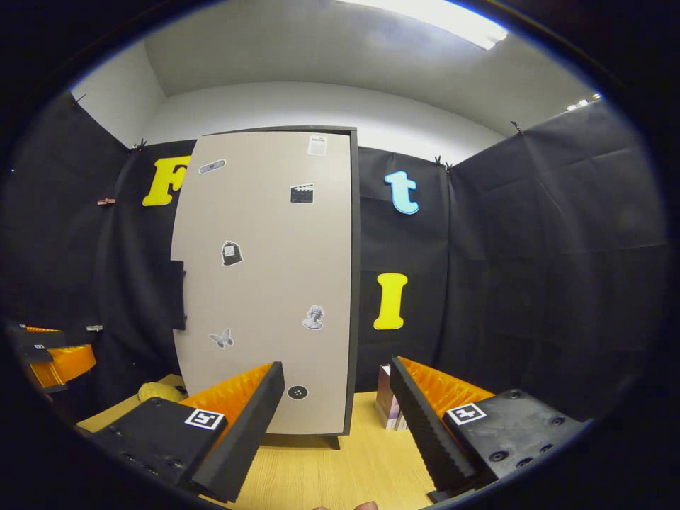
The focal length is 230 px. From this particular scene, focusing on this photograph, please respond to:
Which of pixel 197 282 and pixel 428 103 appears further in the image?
pixel 428 103

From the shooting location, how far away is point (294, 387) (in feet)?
1.138

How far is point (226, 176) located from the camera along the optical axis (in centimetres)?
37.5

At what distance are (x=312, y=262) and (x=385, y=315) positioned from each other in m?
0.766

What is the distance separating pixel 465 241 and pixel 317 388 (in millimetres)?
1039

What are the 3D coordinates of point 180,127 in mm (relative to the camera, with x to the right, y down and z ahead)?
(-946, -890, 914)

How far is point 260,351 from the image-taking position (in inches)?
13.60

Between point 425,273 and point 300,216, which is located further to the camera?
point 425,273

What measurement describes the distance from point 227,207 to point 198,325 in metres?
0.249

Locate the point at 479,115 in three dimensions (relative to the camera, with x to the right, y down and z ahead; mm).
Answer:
(1566, -1751, 1699)

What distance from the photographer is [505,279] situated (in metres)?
0.770

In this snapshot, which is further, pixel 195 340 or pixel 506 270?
pixel 506 270

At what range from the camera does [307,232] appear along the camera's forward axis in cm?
39.5

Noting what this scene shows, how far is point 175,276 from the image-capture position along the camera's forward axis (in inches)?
12.74

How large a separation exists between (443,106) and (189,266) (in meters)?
2.654

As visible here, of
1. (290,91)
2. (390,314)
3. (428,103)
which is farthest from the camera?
(428,103)

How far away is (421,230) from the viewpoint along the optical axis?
113.0 cm

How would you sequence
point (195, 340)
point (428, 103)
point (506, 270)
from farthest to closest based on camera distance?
1. point (428, 103)
2. point (506, 270)
3. point (195, 340)

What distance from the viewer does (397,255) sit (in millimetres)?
1081

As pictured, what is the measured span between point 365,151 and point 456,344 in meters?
1.247

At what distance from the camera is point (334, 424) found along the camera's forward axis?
34.9 centimetres

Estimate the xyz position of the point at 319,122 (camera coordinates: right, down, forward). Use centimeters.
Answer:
(-12.6, -99.8, 126.3)

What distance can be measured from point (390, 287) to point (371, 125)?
124.9 centimetres
